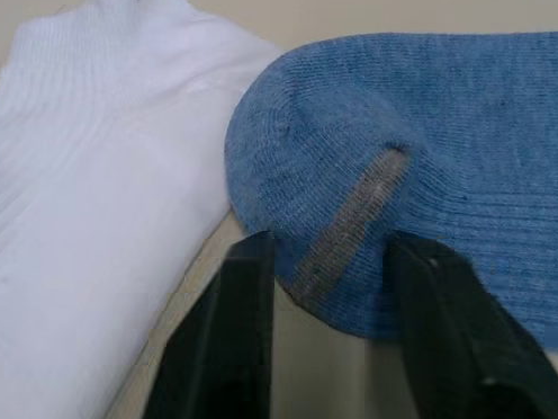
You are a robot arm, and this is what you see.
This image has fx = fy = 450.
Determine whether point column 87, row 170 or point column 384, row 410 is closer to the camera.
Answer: Point column 384, row 410
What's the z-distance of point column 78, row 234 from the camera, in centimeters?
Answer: 11cm
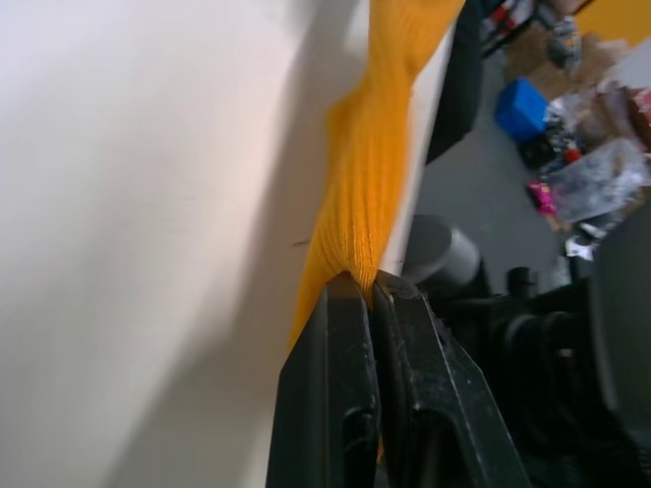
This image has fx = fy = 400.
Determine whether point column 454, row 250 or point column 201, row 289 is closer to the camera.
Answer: Point column 201, row 289
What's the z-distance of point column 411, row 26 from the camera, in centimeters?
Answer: 13cm
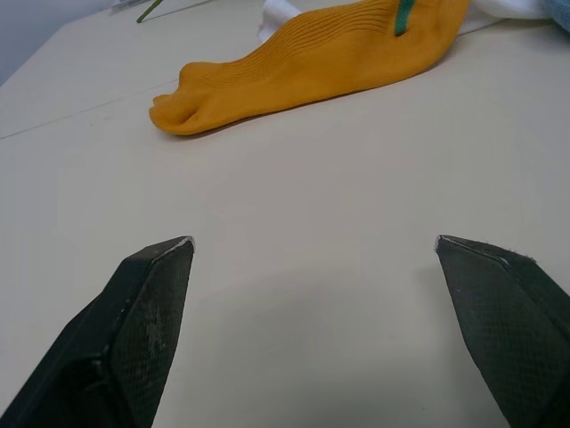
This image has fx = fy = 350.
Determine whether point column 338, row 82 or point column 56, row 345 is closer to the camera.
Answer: Point column 56, row 345
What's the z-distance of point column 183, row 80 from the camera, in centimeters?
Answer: 27cm
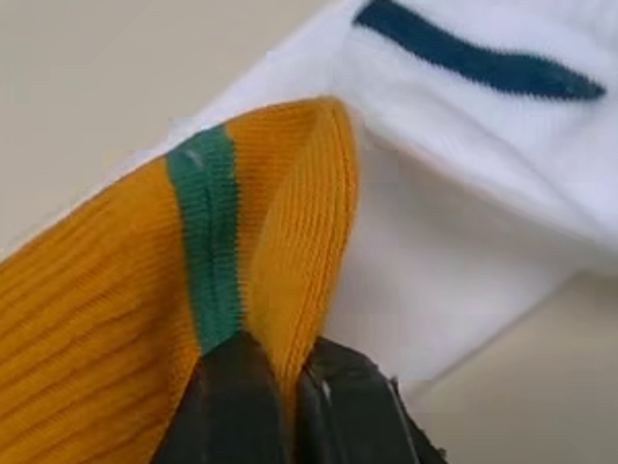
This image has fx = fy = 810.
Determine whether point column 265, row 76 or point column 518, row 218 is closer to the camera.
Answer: Point column 518, row 218
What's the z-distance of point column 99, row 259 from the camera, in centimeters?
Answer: 10cm
